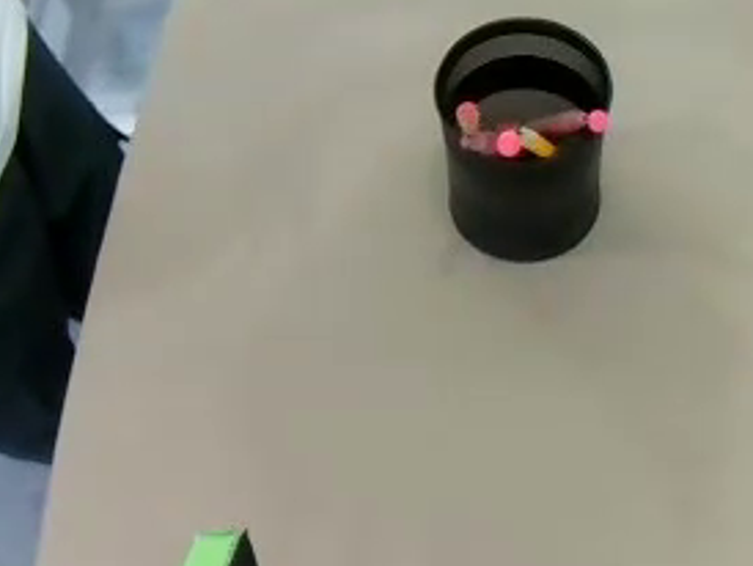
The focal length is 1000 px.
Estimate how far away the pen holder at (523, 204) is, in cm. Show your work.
Actual span ≈ 12.1 cm
Opposite edges: (523, 20), (523, 259)
Span in the image = 259 - 20 = 239 px
Distance from the camera = focal length × actual span / span in the image = 1000 × 12.1 / 239 = 50.6 cm
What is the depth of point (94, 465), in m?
0.472
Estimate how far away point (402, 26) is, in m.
0.597
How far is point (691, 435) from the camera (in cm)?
47.9
